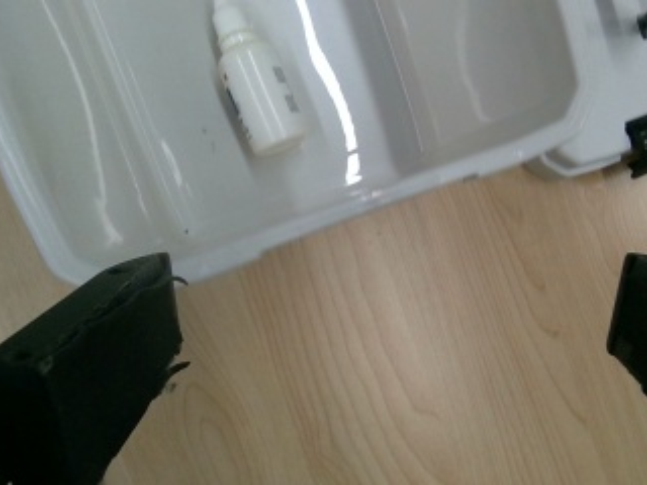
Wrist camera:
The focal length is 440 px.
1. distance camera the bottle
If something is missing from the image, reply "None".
24.8 cm
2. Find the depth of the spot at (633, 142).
25.1 cm
